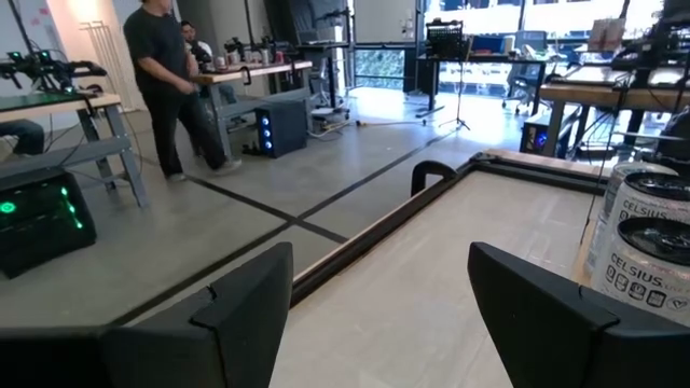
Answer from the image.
How far does the spot at pixel (x=520, y=19) lie from the point of view of this shot? Reply in plain English.
Answer:
The spot at pixel (x=520, y=19) is at a depth of 3.43m.
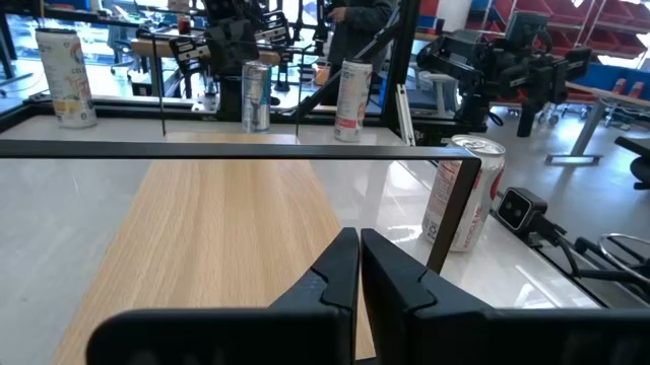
How far does the spot at pixel (x=126, y=121) lie from the point of view of this shot? Reply in plain English.
Answer:
The spot at pixel (x=126, y=121) is at a depth of 0.65m.
